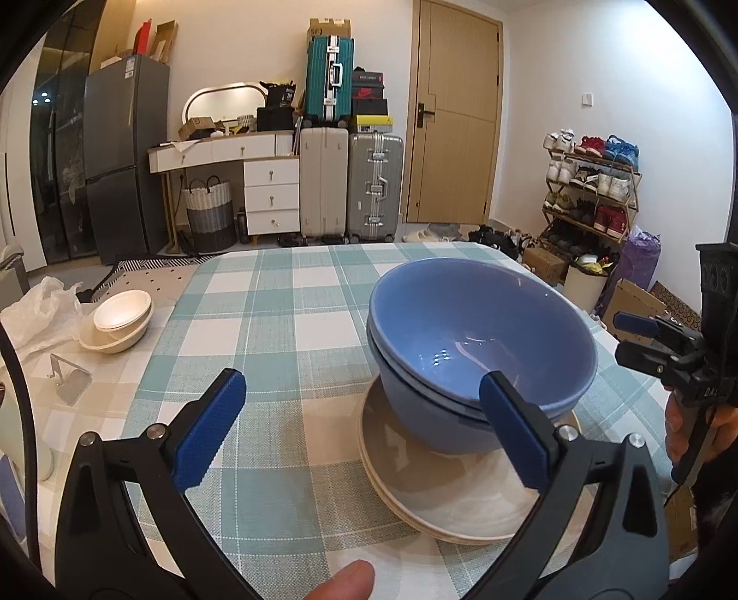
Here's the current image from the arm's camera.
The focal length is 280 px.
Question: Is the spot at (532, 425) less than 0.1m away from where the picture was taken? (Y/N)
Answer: Y.

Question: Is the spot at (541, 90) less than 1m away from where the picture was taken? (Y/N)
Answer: N.

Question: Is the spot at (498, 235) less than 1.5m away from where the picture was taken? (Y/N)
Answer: N.

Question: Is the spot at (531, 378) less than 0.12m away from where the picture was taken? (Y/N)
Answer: N.

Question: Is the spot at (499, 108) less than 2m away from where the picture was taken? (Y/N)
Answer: N.

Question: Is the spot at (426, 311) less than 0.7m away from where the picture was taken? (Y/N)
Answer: Y.

